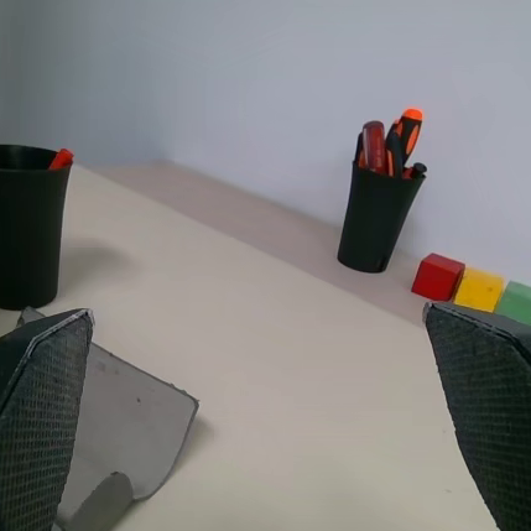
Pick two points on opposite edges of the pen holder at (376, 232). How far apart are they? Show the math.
Physical size ≈ 10.9 cm
Endpoints: (369, 271), (388, 176)
Apparent size = √((388 - 369)² + (271 - 176)²) = 97 px
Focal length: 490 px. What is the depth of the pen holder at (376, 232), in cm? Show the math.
Distance = focal length × physical size / apparent size = 490 × 10.9 / 97 = 55.1 cm
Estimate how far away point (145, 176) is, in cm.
80.1
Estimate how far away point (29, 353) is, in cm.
7.2
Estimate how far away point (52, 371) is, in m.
0.079
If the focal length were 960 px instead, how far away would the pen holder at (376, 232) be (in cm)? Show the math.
Distance = focal length × physical size / apparent size = 960 × 10.9 / 97 = 107.9 cm
